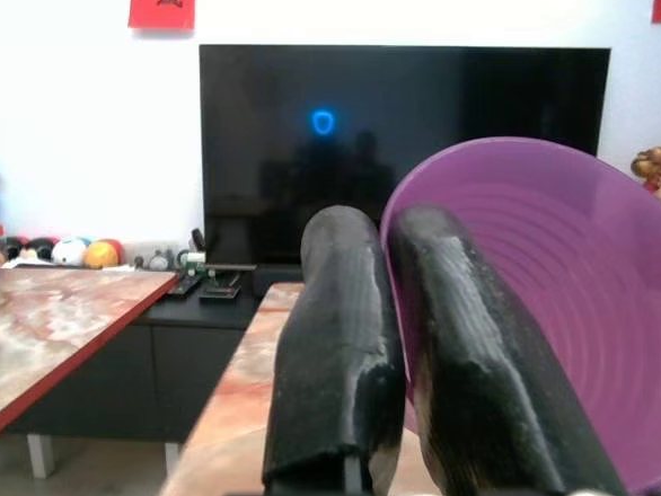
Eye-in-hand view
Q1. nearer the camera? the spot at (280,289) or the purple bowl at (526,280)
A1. Pretty sure it's the purple bowl at (526,280).

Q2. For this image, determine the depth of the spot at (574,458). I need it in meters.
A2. The camera is 0.057 m from the spot at (574,458).

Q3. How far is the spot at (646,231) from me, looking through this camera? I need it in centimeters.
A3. Around 10.0 cm.

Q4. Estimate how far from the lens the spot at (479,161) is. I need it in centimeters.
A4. Roughly 10.4 cm from the viewpoint.

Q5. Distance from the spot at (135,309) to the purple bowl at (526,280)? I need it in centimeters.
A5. Straight line: 68.1 cm.

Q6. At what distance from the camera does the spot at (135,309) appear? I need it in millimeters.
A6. Approximately 701 mm.

